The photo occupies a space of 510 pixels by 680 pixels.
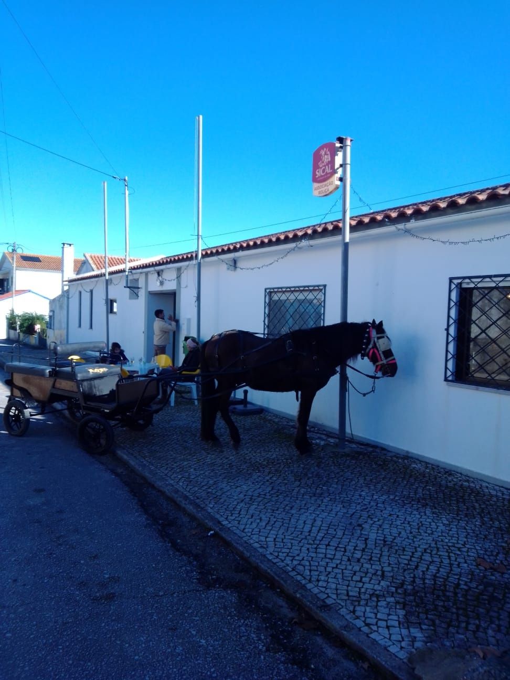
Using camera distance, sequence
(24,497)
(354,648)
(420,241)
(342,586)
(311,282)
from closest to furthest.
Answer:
(354,648), (342,586), (24,497), (420,241), (311,282)

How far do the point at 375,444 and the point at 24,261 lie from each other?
148ft

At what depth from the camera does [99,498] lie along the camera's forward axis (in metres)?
5.25

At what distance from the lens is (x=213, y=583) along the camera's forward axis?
11.9 feet

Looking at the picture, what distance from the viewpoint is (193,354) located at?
777 centimetres

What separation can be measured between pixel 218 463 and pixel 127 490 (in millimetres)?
1251

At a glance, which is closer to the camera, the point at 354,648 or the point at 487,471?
the point at 354,648

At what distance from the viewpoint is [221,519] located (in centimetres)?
460

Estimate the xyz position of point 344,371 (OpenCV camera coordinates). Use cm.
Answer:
(124, 43, 679)

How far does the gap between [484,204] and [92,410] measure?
5766mm

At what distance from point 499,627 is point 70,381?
593 centimetres

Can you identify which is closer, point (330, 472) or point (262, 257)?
point (330, 472)

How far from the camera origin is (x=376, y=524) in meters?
4.50

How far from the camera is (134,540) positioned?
4270 millimetres

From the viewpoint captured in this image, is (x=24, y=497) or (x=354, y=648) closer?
(x=354, y=648)

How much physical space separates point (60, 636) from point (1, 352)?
1916cm

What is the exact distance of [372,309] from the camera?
23.6ft

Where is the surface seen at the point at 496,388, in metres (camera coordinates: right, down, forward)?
(2.75, 0.55, 5.61)

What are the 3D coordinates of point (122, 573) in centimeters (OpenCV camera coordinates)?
(-100, 176, 370)

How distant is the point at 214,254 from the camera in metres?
10.5

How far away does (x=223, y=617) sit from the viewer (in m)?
3.19

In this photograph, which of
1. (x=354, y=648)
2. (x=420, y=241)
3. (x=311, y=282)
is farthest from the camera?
(x=311, y=282)

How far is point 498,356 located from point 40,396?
6.32m
